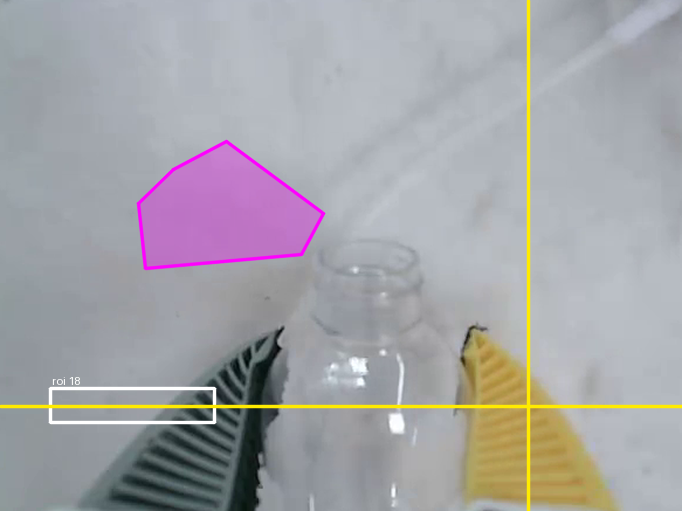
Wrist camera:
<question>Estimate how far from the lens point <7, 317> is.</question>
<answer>approximately 14.7 cm</answer>
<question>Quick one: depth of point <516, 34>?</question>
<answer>approximately 12.6 cm</answer>
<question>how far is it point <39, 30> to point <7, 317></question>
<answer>approximately 7.6 cm</answer>
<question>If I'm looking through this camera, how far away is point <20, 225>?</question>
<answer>approximately 14.2 cm</answer>
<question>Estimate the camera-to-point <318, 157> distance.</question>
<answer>approximately 13.5 cm</answer>
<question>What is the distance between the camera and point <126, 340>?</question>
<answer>approximately 14.7 cm</answer>
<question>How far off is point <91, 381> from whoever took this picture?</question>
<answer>approximately 15.0 cm</answer>
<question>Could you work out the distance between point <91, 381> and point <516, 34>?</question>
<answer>approximately 14.4 cm</answer>
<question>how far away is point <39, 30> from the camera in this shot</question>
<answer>approximately 13.2 cm</answer>
